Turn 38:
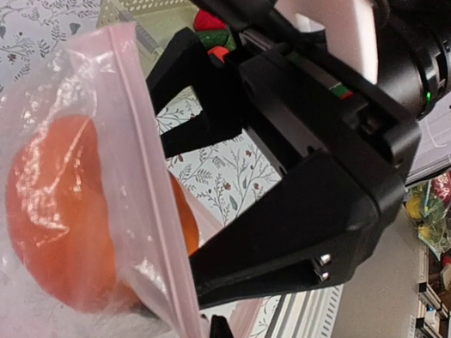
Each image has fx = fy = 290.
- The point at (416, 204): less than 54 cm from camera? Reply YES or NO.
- NO
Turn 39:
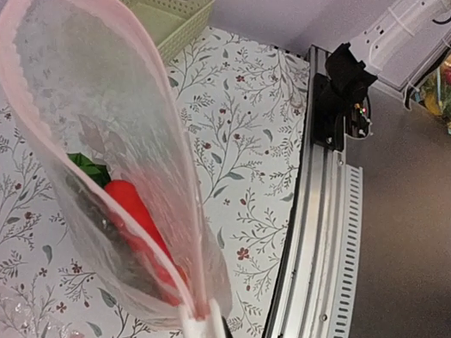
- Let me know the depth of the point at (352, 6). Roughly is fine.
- I'd estimate 56 cm.
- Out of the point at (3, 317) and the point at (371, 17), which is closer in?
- The point at (3, 317), by the look of it.
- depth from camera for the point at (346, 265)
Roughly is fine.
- Its depth is about 42 cm.
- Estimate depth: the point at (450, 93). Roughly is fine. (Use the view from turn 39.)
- Estimated at 58 cm.
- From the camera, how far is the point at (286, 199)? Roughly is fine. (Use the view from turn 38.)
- The point at (286, 199) sits about 7 cm away.
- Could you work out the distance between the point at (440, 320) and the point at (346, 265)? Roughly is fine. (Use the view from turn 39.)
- Roughly 26 cm.
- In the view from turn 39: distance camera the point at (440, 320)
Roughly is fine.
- The point at (440, 320) sits about 41 cm away.
